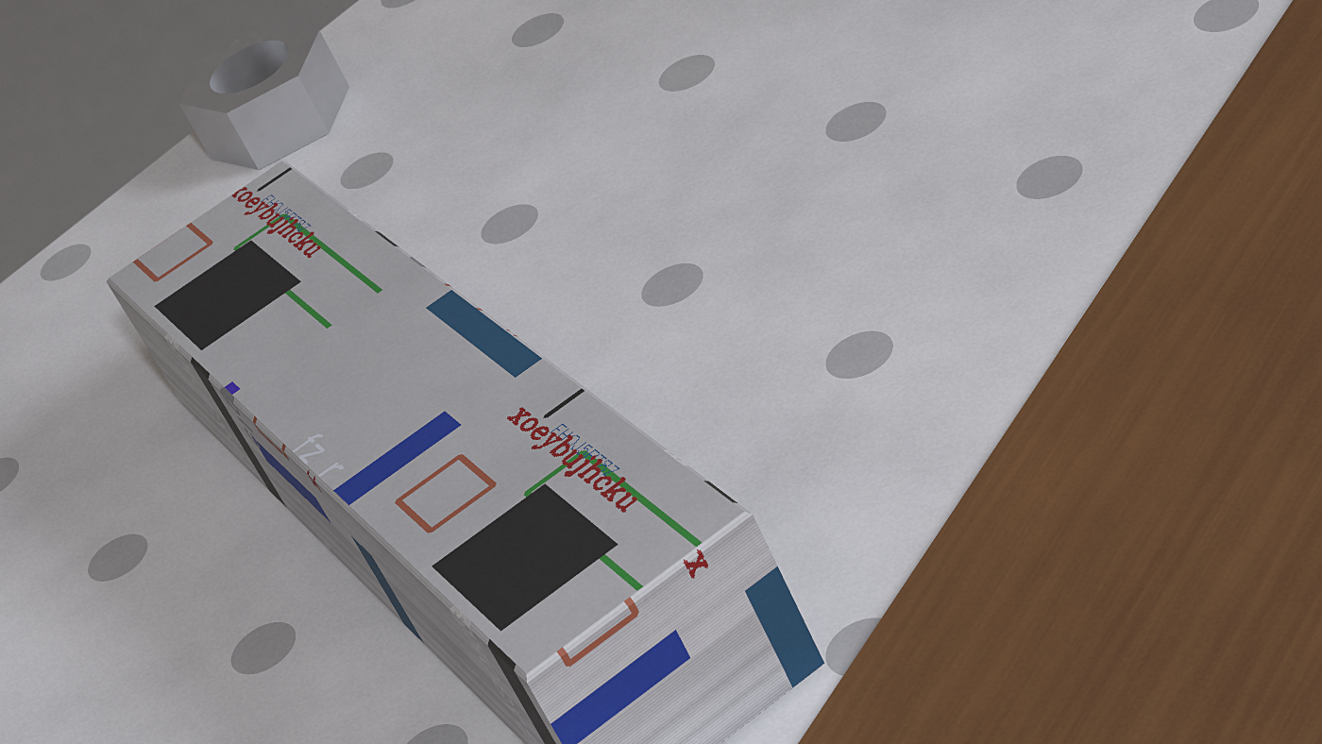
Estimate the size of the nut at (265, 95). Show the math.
Real span: about 3.7 cm
Endpoints: (196, 132), (335, 59)
Span in the image = sqrt((335 - 196)^2 + (132 - 59)^2) = 157 px
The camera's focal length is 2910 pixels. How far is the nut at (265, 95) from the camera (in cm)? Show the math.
Distance from the camera = focal length * real span / span in the image = 2910 * 3.7 / 157 = 68.6 cm
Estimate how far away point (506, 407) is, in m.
0.503
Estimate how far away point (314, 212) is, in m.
0.579
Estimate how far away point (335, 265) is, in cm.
56.0
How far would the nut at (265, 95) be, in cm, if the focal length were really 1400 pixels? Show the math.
Distance from the camera = focal length * real span / span in the image = 1400 * 3.7 / 157 = 33.0 cm
